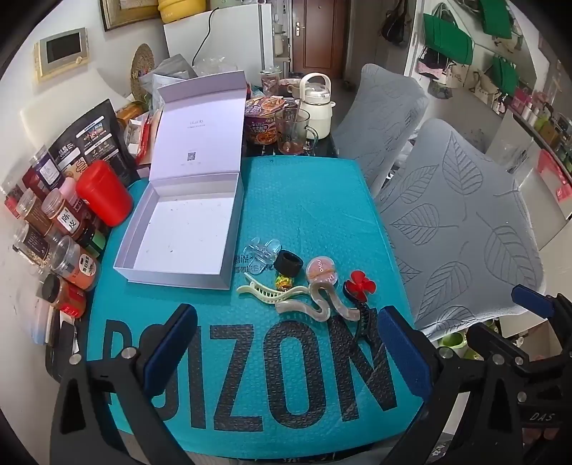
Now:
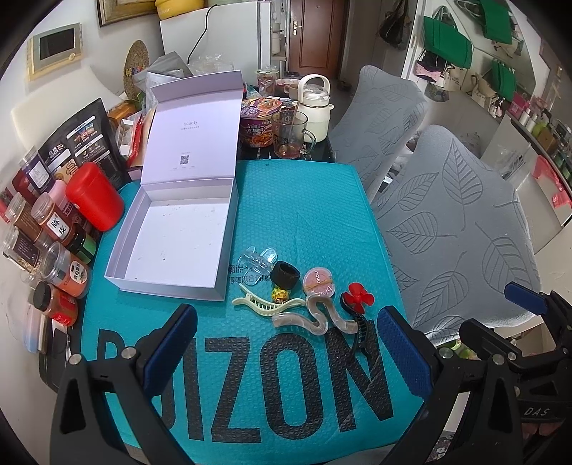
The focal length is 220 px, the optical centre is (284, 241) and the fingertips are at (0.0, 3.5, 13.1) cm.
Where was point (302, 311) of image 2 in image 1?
[305, 299]
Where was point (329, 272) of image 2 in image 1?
[331, 261]
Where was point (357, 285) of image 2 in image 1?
[359, 273]
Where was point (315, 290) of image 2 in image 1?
[317, 278]
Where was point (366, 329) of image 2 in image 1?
[369, 317]
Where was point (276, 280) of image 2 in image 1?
[280, 268]
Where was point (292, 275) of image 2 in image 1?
[295, 263]
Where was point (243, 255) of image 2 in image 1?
[248, 245]
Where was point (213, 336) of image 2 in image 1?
[218, 323]
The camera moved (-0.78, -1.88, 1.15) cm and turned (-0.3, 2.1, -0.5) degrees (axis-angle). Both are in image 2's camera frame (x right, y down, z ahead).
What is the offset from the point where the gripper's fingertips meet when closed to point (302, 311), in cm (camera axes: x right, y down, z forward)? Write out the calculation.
Match in image 1: (305, 299)
Lens distortion: too large to triangulate
Depth by eye ≈ 33.1 cm
Right of the camera ≈ 2.8 cm
Down from the camera ≈ 10.9 cm
From the fingertips = (right, down, depth) − fingertips = (2.8, 10.9, 33.1) − (0.0, 3.5, 13.1) = (2.8, 7.4, 20.0) cm
Between the fingers? no
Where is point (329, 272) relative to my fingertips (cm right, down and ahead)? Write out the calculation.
Match in image 1: (331, 261)
Lens distortion: small
Corrected for the turn = (331, 261) rotated by (0.3, -2.1, 0.5) degrees = (322, 260)
Parallax in y = 260 − 272 = -12 px
Pixels from centre = 260 − 241 = 19 px
Depth = (focal length × move down − pixels from centre × move ahead) / parallax = (220 × (-1.88) − 19 × 1.15) / (-12) = (-413.6 − 21.85) / (-12) = -435.45 / (-12) = 36.3 cm
Right of the camera = (x − centre x) × depth / focal length = (329 − 284) × 36.3 / 220 = 7.4 cm
Down from the camera = (y − centre y) × depth / focal length = (272 − 241) × 36.3 / 220 = 5.1 cm
From the fingertips = (right, down, depth) − fingertips = (7.4, 5.1, 36.3) − (0.0, 3.5, 13.1) = (7.4, 1.6, 23.2) cm
Between the fingers? no
